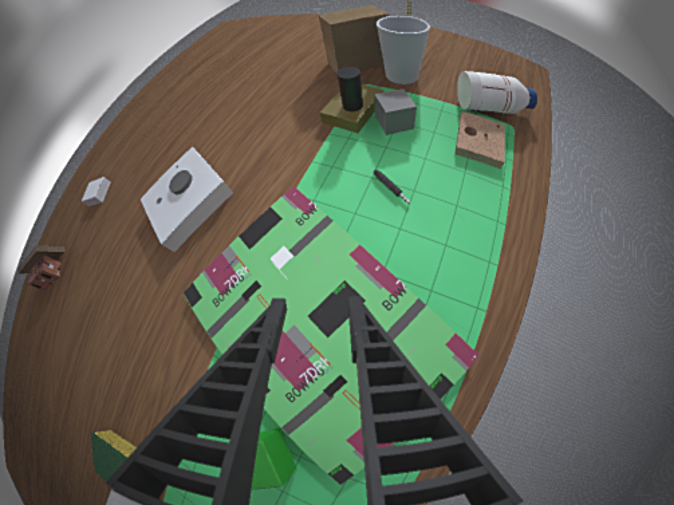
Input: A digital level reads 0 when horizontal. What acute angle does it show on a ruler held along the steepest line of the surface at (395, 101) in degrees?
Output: 0°
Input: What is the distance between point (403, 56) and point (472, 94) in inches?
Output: 4.0 inches
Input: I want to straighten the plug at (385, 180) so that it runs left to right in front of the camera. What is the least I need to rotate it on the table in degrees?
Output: 52°
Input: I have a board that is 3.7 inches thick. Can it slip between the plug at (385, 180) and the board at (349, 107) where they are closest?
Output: nope
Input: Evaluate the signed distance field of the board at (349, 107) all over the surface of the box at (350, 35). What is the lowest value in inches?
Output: 1.9 inches
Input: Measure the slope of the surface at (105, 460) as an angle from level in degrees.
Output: 0°
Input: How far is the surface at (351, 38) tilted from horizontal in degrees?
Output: 90°
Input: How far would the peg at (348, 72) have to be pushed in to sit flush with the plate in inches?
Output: 1.9 inches
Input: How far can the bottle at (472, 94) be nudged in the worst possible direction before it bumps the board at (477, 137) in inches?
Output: 0.3 inches
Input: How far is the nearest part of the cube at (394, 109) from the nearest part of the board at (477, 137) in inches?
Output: 2.1 inches
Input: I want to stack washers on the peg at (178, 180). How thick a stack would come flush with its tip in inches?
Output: 0.3 inches
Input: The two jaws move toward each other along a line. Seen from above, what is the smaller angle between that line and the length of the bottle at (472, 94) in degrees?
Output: 1°
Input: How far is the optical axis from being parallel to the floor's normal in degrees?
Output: 22°
